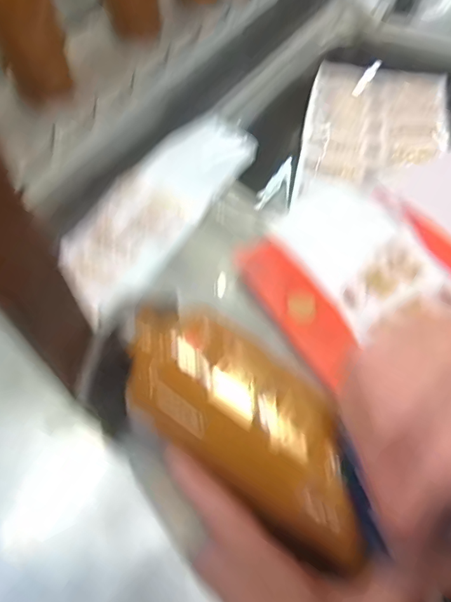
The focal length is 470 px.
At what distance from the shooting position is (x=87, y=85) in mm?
621

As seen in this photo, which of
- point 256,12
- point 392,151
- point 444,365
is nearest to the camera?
point 444,365

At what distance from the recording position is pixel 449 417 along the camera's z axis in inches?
7.53

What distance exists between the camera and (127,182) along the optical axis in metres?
0.543

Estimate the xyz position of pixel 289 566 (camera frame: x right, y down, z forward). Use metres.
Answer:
(0.033, 0.134, 0.241)

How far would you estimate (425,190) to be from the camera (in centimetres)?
57.2

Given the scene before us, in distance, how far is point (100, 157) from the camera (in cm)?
55.1

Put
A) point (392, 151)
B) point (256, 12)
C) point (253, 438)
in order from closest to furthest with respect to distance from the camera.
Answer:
point (253, 438)
point (392, 151)
point (256, 12)

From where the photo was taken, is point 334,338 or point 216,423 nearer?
point 216,423

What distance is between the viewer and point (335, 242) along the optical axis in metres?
0.512

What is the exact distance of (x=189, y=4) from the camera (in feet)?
2.411

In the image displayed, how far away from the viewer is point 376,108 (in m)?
0.657

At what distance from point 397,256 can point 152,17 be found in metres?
0.495

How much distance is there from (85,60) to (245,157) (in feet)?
0.860

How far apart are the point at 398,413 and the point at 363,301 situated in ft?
0.791

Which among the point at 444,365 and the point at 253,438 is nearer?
the point at 444,365

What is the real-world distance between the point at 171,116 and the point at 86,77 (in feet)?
0.402

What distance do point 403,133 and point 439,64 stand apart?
0.569ft

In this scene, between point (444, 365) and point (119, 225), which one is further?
point (119, 225)

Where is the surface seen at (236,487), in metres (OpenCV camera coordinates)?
(0.006, 0.100, 0.254)

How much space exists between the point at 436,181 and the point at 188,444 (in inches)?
18.24

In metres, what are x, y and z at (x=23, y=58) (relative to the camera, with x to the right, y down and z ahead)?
(-0.236, -0.283, 0.540)

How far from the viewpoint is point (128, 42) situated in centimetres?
66.4
